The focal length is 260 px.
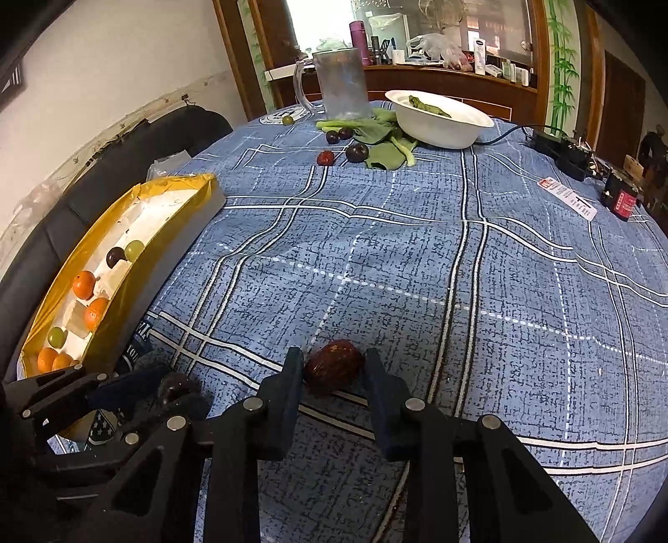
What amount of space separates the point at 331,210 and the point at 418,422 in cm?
18.3

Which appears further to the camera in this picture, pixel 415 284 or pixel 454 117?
pixel 454 117

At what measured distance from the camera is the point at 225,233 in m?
0.217

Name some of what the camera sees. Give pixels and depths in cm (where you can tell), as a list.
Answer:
- red fruit (326, 157): 27.6 cm
- white bowl (442, 121): 23.0 cm
- card (572, 200)
- reddish-brown date (332, 366): 11.7 cm
- glass mug (342, 84)
- black sofa (125, 166): 74.0 cm

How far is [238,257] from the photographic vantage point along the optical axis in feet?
0.587

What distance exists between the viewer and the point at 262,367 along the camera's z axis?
5.40 inches

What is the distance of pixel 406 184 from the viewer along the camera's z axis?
0.224 meters

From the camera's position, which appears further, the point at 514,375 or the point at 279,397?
the point at 514,375

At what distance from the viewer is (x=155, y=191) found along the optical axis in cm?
27.9

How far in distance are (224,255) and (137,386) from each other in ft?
0.367

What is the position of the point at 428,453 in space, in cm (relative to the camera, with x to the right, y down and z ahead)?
(2.7, 4.5, 5.6)

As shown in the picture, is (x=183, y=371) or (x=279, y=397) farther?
(x=183, y=371)

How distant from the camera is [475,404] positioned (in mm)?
104

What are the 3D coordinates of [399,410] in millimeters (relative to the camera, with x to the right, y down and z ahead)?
(24, 41, 77)

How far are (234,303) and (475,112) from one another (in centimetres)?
40.0

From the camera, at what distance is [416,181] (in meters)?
0.223

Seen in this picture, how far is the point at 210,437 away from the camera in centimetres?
6.4

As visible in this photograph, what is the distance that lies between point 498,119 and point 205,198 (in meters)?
0.559
